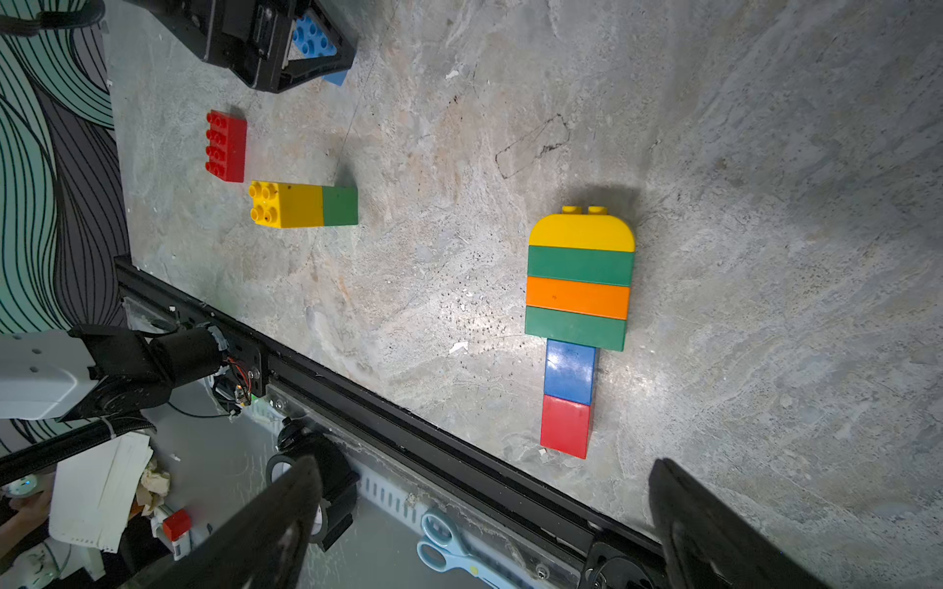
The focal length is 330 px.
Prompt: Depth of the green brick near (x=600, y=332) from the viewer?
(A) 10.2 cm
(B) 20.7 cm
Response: B

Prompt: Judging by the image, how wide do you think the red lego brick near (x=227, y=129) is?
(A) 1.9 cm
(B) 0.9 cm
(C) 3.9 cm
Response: C

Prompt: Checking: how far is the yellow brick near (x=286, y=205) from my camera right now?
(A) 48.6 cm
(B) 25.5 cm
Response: B

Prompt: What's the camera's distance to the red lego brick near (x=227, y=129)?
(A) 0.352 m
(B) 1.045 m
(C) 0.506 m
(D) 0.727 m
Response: A

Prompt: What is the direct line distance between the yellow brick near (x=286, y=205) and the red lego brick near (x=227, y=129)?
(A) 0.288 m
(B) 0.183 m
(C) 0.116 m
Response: B

